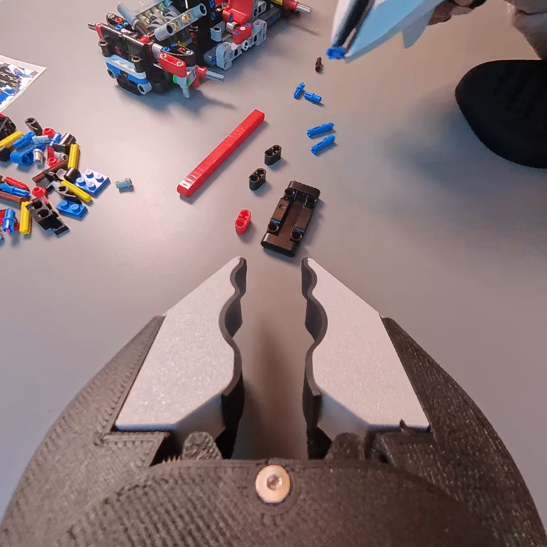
Input: Which one is farther, camera-wise: the spot at [148, 23] or the spot at [399, 89]?
Output: spot at [399, 89]
Input: Which one is farther, camera-wise: the spot at [360, 390] or the spot at [80, 272]?
Output: spot at [80, 272]
Input: Which one is farther, camera-wise: the spot at [347, 243] or the spot at [405, 81]?
Output: spot at [405, 81]
Input: If I'm looking through this camera, how far away is the spot at [107, 306], in cm? Just the number.
Output: 16.1
